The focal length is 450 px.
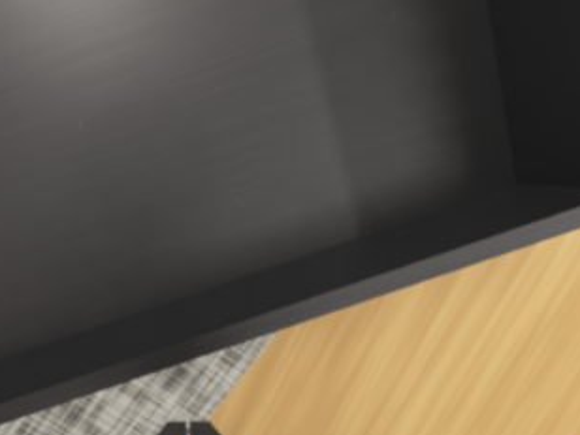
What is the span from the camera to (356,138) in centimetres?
18.5

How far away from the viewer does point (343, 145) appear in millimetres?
184

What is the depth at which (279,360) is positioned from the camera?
0.19 m

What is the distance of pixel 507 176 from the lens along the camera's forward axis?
206mm

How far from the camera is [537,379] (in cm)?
23.2

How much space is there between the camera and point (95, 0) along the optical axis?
0.15m

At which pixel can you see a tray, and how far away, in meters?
(66, 145), 0.151 meters

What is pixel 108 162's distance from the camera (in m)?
0.16

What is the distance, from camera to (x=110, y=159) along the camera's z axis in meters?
0.16
